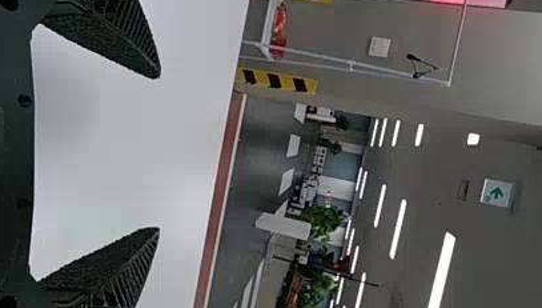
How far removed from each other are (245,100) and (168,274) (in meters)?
2.81

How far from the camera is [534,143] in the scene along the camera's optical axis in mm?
2217

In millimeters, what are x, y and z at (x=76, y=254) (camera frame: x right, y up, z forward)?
(-171, -88, 254)

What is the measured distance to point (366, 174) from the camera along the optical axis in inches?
463.08

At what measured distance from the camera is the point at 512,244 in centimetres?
246.0

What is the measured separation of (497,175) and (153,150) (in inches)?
139.84

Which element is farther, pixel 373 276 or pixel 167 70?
pixel 373 276

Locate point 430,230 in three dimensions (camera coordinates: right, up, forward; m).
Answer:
(2.421, -1.150, 4.301)

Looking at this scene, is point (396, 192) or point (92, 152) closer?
point (92, 152)

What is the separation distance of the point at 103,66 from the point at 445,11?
7.086ft

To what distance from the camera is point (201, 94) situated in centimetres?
41.4

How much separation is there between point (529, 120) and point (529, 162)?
1.08 m

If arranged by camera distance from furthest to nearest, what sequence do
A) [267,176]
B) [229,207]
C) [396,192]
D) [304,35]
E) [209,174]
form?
[396,192]
[267,176]
[229,207]
[304,35]
[209,174]

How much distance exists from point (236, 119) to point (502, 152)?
8.994 feet

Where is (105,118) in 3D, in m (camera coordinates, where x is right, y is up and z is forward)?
(-0.146, 0.032, 0.257)

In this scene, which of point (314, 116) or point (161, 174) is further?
point (314, 116)

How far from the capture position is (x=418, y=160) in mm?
5601

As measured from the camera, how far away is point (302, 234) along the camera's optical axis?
467.9cm

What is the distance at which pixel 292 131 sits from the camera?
675.4cm

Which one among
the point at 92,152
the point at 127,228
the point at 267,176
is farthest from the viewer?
the point at 267,176

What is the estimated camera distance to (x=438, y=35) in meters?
1.80

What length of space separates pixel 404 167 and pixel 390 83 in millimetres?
5311

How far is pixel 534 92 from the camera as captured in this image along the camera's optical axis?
5.524ft
